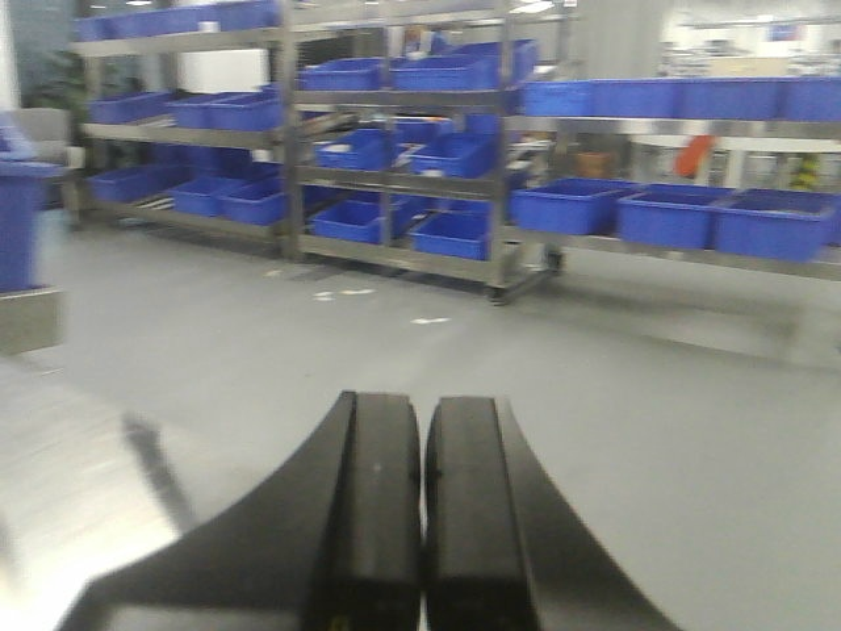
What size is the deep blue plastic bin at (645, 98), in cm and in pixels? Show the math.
Actual span ≈ 33.2 cm
Edges: (593, 98), (680, 98)
Apparent span = 680 - 593 = 87 px
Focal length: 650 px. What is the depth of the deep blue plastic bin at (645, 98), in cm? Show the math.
Distance = focal length × actual span / apparent span = 650 × 33.2 / 87 = 248.0 cm
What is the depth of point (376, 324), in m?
2.789
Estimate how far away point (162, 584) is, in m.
0.065
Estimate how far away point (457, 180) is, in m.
3.045
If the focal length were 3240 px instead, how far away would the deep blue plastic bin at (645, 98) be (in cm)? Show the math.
Distance = focal length × actual span / apparent span = 3240 × 33.2 / 87 = 1236.4 cm
